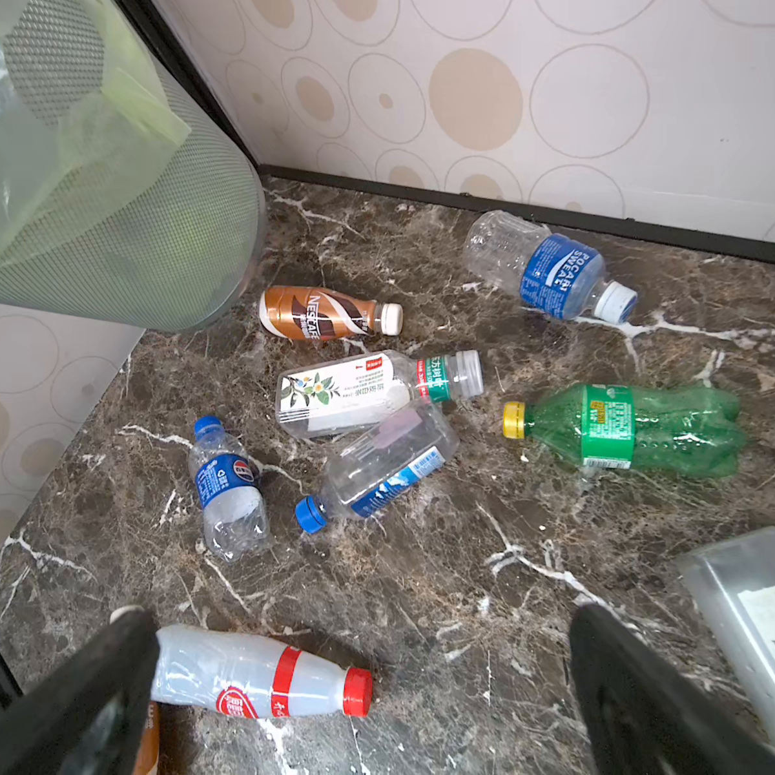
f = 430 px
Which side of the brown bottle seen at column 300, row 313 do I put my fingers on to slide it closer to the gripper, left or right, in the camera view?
Left
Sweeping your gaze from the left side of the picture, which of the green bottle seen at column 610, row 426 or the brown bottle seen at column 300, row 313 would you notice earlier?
The brown bottle
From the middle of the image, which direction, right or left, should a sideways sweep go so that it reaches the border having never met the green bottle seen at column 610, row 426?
Left
